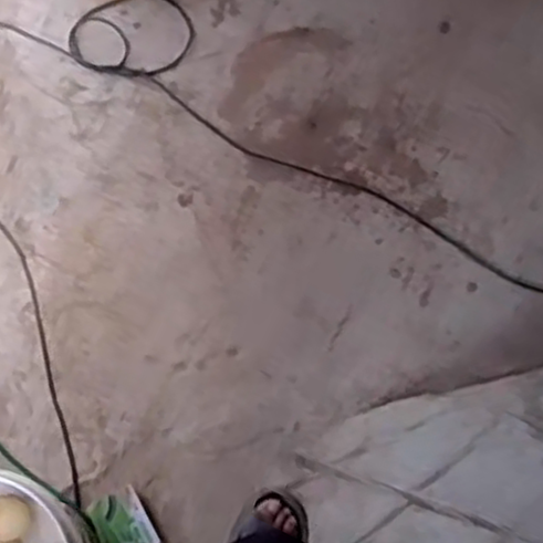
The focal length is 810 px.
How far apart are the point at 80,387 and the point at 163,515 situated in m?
0.271

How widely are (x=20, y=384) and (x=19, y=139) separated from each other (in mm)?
476

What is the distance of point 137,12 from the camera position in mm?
1626

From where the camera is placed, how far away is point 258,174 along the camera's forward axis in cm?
156.1

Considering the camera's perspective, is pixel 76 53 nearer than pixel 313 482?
No

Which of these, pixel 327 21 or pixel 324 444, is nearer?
pixel 324 444

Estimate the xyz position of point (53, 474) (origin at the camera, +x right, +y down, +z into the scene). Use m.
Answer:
(-0.380, 0.355, 1.385)

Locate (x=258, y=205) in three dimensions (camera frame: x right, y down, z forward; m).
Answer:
(-0.026, -0.125, 1.543)

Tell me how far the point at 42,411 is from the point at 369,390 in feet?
1.921

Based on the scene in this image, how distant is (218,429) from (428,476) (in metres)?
0.372

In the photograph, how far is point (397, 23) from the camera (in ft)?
5.597

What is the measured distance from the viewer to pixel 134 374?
1.438m

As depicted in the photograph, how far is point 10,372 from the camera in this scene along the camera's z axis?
4.670 ft

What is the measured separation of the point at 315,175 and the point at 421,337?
366 mm

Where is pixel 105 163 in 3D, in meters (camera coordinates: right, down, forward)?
(-0.320, -0.208, 1.557)

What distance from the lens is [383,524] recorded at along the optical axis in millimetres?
1393

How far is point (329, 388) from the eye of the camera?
147.1cm

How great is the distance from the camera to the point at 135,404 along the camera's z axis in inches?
56.08

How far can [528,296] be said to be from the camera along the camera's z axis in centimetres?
154.6

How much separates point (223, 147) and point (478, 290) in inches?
21.63
